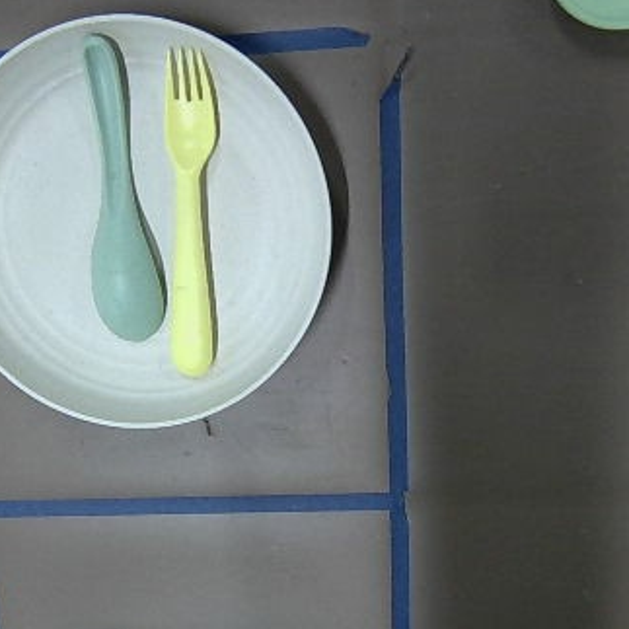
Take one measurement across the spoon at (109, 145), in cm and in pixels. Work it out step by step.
Real size: about 15.3 cm
Edges: (96, 33), (134, 339)
Size in the image = sqrt((134 - 96)^2 + (339 - 33)^2) = 308 px
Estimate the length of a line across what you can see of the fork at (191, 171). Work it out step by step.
Real size: about 16.3 cm
Edges: (191, 49), (191, 376)
Size in the image = 376 - 49 = 327 px
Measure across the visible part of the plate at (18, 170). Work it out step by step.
Real size: about 20.5 cm
Edges: (130, 14), (130, 427)
Size in the image = 427 - 14 = 413 px
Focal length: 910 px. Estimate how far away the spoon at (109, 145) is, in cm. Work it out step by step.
Depth = focal length * real size / size in the image = 910 * 15.3 / 308 = 45.2 cm
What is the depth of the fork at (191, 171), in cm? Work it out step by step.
Depth = focal length * real size / size in the image = 910 * 16.3 / 327 = 45.4 cm
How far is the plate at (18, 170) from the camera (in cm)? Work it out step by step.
Depth = focal length * real size / size in the image = 910 * 20.5 / 413 = 45.2 cm
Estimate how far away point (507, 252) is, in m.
0.46
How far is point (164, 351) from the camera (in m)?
0.49
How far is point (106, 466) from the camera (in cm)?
50.7
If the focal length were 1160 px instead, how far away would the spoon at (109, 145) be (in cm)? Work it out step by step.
Depth = focal length * real size / size in the image = 1160 * 15.3 / 308 = 57.6 cm
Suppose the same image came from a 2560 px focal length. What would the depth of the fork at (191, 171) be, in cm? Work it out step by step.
Depth = focal length * real size / size in the image = 2560 * 16.3 / 327 = 127.6 cm
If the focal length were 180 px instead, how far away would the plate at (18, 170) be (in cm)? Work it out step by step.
Depth = focal length * real size / size in the image = 180 * 20.5 / 413 = 8.9 cm
